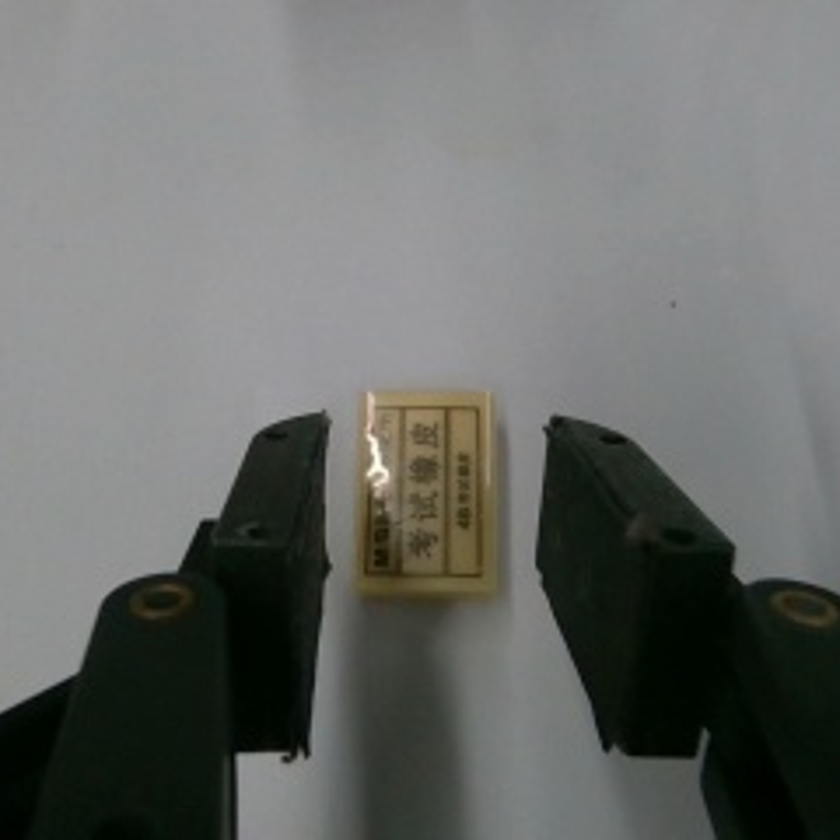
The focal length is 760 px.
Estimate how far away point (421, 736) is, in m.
0.121
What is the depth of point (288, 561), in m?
0.071
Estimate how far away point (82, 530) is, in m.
0.137
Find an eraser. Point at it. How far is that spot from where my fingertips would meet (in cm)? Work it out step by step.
Where the fingertips would meet: at (419, 464), depth ~ 11.2 cm
Eraser: at (425, 491), depth ~ 12.1 cm
Forward = object depth - fingertip depth = 12.1 - 11.2 = 0.9 cm
Right of the fingertips ~ 0.2 cm
Down from the fingertips ~ 0.5 cm
Straight-line distance = sqrt(forward**2 + right**2 + down**2) = sqrt(0.9**2 + 0.2**2 + 0.5**2) = 1.0 cm
